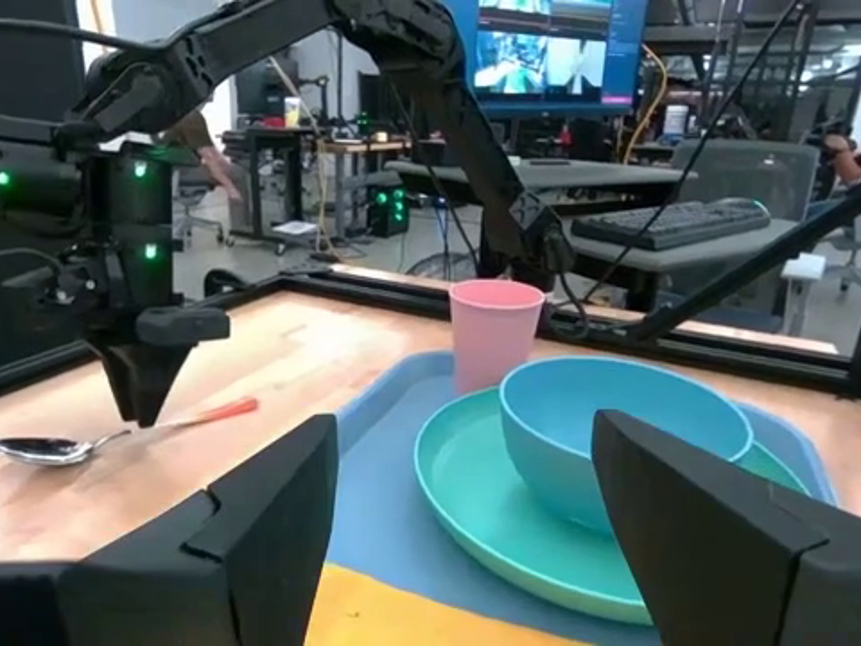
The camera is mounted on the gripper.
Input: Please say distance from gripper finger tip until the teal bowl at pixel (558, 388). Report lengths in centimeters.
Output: approximately 34.1 centimeters
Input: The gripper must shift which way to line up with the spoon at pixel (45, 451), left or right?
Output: left
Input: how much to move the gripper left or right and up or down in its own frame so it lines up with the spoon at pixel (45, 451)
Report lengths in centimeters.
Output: left: 27.6 centimeters; down: 17.2 centimeters
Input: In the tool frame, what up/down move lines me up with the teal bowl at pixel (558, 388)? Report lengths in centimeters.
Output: down: 13.4 centimeters
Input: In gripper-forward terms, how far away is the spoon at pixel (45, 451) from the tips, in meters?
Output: approximately 0.269 meters
